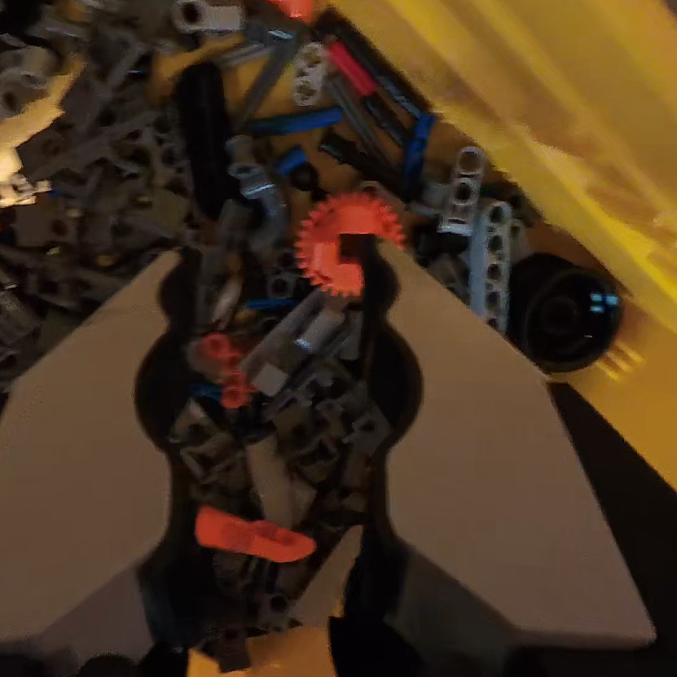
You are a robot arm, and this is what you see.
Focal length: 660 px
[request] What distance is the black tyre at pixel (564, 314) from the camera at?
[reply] 19.4 cm
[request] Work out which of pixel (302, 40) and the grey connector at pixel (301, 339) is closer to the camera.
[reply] pixel (302, 40)
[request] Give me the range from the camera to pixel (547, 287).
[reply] 18.6 cm
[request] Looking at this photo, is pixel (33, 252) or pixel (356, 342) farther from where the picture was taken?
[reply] pixel (356, 342)
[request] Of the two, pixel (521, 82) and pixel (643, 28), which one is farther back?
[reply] pixel (521, 82)
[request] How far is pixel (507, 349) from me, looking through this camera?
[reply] 10.6 cm
